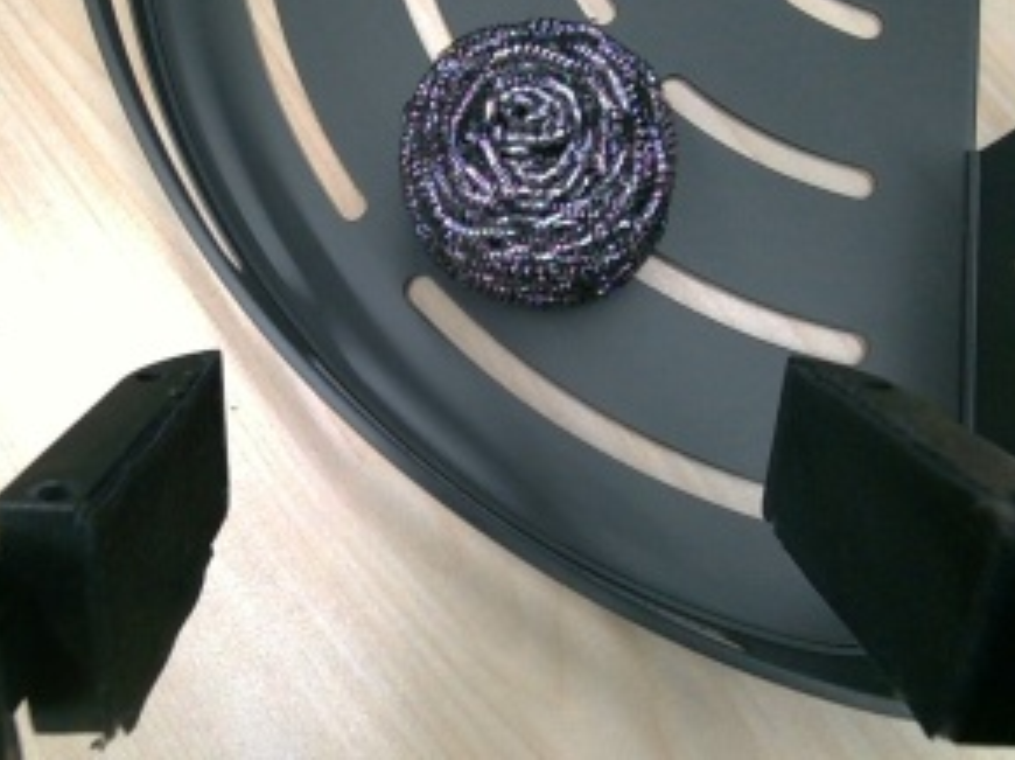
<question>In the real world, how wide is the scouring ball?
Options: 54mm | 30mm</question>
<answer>54mm</answer>
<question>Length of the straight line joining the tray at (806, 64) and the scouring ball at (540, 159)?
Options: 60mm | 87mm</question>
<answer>87mm</answer>
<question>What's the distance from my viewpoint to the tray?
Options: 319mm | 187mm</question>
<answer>187mm</answer>
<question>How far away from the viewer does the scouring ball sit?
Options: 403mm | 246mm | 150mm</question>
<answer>150mm</answer>
